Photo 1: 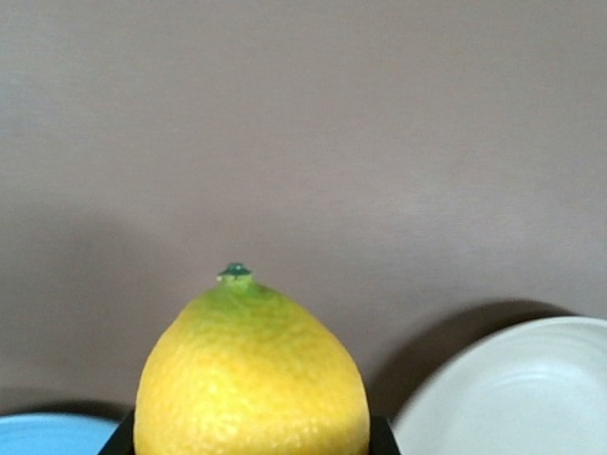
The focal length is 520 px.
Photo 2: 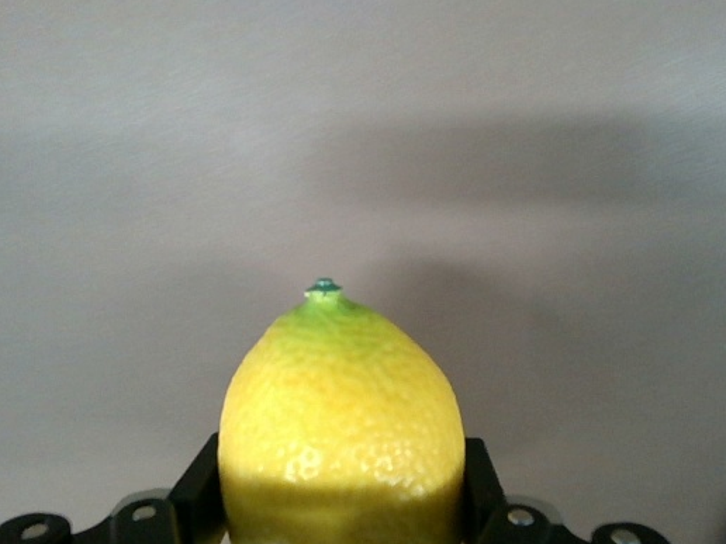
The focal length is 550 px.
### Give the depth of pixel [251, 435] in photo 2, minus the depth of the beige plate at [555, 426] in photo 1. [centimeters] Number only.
-16.6

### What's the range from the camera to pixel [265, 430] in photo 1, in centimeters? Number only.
11.3

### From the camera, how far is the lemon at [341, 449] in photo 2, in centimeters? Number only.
11.1

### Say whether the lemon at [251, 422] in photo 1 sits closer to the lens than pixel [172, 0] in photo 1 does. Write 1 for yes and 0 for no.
1

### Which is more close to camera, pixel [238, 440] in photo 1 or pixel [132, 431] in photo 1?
pixel [238, 440] in photo 1

